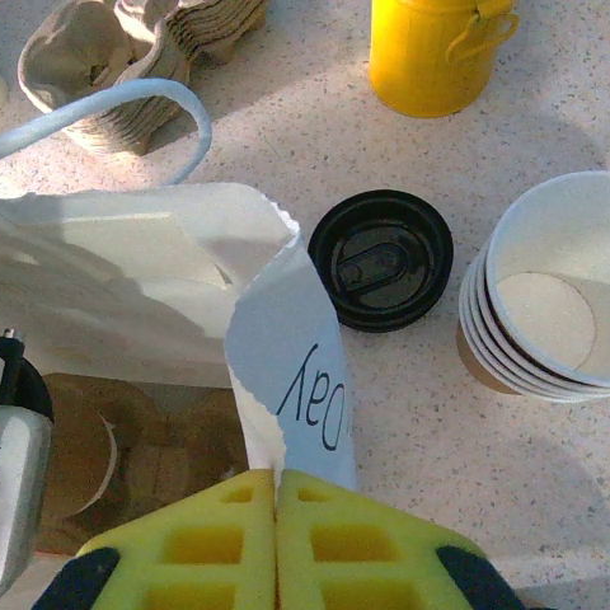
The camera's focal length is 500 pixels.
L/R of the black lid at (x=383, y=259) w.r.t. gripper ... right
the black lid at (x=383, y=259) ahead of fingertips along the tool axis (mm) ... 239
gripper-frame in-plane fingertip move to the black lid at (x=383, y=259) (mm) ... 73 right / 42 down
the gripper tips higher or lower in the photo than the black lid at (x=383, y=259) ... lower
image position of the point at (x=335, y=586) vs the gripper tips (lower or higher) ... lower
